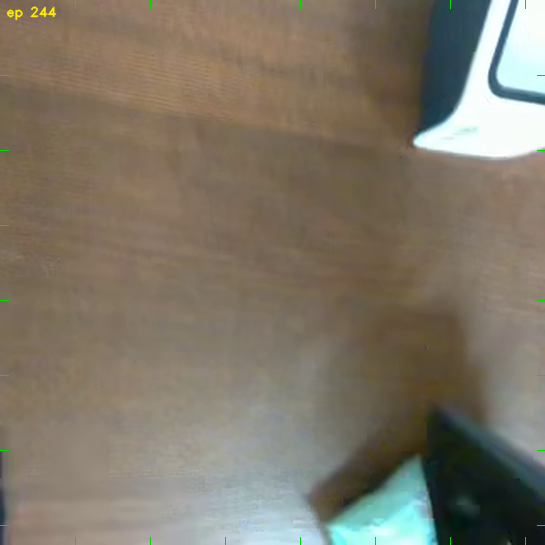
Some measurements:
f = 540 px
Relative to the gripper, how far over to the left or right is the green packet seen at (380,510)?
Maybe 10.8 cm right.
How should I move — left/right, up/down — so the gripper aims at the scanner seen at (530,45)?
Correction is 17.7 cm right and 4.0 cm up.
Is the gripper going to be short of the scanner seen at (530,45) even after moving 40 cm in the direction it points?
No.
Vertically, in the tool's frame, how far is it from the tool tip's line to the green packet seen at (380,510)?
Nudge it 23.8 cm down.
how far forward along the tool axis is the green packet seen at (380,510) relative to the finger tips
Roughly 16.9 cm ahead of the tips.
